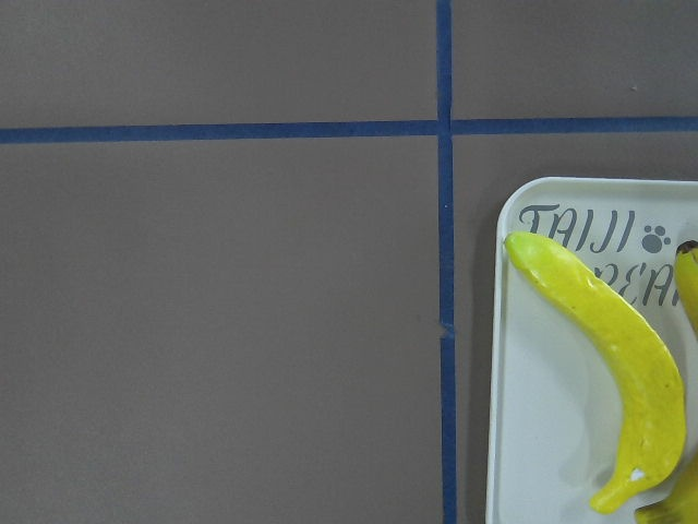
[request] What is the depth value of the banana @ <612, 350>? Reply in plain English.
[reply] Measured from the camera, the banana @ <612, 350> is 32.0 centimeters away.
[request] How far does the camera sit from the white plate @ <544, 404>? Reply in plain English.
[reply] The white plate @ <544, 404> is at a depth of 34.8 centimeters.
[request] What's the distance to point <185, 157> from the camera position? Reply in plain English.
[reply] Point <185, 157> lies at roughly 33.7 centimeters from the camera.
[request] Looking at this photo, what's the depth of point <380, 219>? Reply in plain English.
[reply] Point <380, 219> lies at roughly 34.1 centimeters from the camera.
